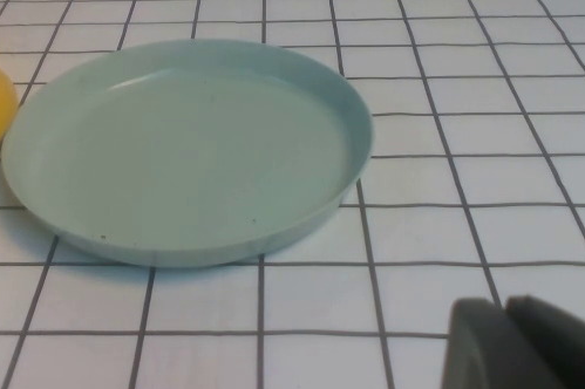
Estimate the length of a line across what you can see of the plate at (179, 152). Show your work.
Physical span: about 18.8 cm
Opposite edges: (2, 153), (369, 153)
Span in pixels = 369 - 2 = 367 px
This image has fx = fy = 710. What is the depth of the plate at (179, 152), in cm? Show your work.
Distance = focal length * physical span / span in pixels = 710 * 18.8 / 367 = 36.4 cm
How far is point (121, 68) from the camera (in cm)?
43.9
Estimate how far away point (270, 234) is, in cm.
31.6
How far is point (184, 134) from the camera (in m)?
0.403
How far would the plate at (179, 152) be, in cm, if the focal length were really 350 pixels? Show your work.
Distance = focal length * physical span / span in pixels = 350 * 18.8 / 367 = 17.9 cm
